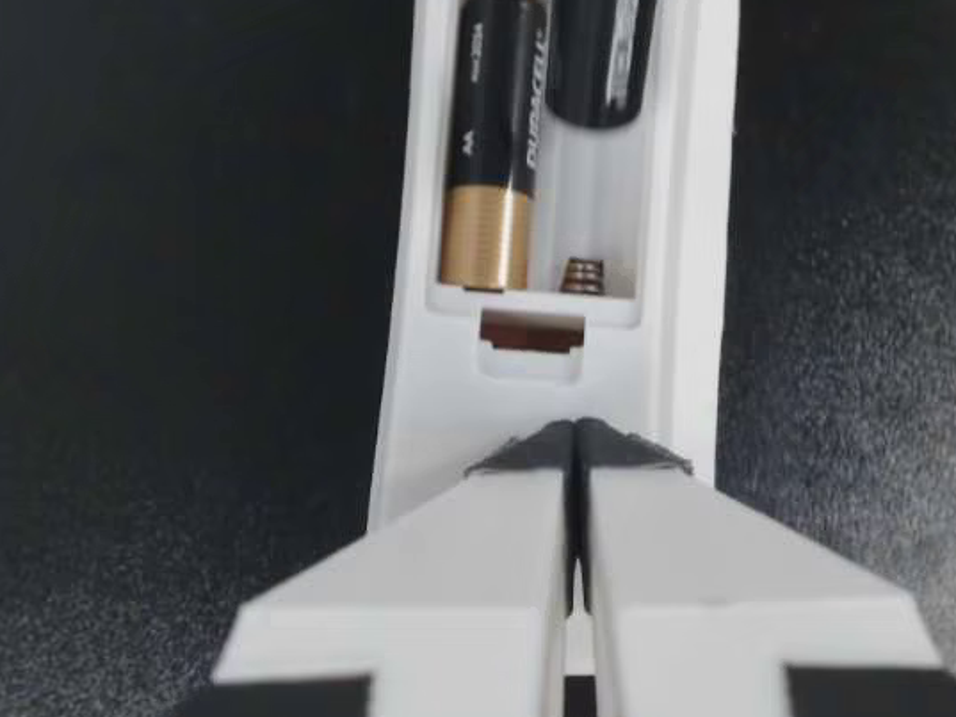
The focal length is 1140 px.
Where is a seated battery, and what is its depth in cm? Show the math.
Location: (488, 153)
Endpoints: (452, 129), (535, 136)
Apparent span = √((535 − 452)² + (136 − 129)²) = 83 px
Actual span ≈ 1.4 cm
Distance from the camera = focal length × actual span / apparent span = 1140 × 1.4 / 83 = 19.2 cm
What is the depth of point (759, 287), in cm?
23.1
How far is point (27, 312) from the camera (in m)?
0.227
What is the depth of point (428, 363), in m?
0.193
